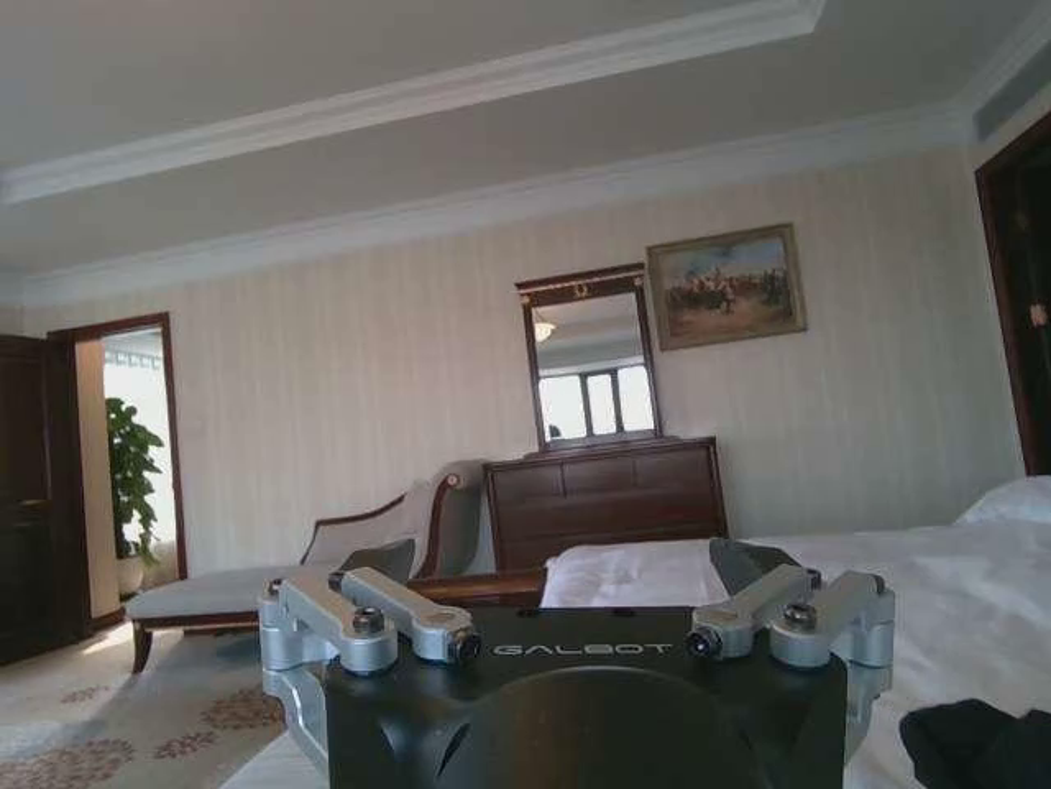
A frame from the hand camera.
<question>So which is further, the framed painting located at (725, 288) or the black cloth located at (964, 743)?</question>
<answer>the framed painting</answer>
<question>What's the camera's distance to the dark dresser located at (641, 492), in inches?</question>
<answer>around 122 inches</answer>
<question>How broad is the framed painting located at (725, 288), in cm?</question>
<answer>around 77 centimeters</answer>
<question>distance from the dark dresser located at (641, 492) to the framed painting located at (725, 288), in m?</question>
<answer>around 1.25 meters</answer>
